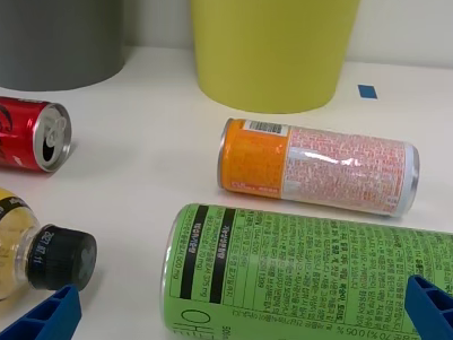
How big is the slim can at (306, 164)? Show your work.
Physical span ≈ 13.2 cm
Endpoints: (219, 152), (417, 181)
Span in the image = √((417 − 219)² + (181 − 152)²) = 200 px
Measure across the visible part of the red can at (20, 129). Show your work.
Physical span ≈ 5.1 cm
Endpoints: (16, 168), (24, 99)
Span in the image = √((24 − 16)² + (168 − 99)²) = 69 px
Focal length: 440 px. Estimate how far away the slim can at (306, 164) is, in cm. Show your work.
Distance from the camera = focal length × physical span ÷ span in the image = 440 × 13.2 ÷ 200 = 29.0 cm
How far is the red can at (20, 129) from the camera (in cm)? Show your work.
Distance from the camera = focal length × physical span ÷ span in the image = 440 × 5.1 ÷ 69 = 32.5 cm
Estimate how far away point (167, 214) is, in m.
0.308
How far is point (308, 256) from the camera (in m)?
0.192
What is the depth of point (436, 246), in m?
0.198
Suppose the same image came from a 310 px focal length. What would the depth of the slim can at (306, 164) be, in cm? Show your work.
Distance from the camera = focal length × physical span ÷ span in the image = 310 × 13.2 ÷ 200 = 20.5 cm
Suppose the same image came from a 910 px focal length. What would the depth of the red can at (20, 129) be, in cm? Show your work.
Distance from the camera = focal length × physical span ÷ span in the image = 910 × 5.1 ÷ 69 = 67.3 cm
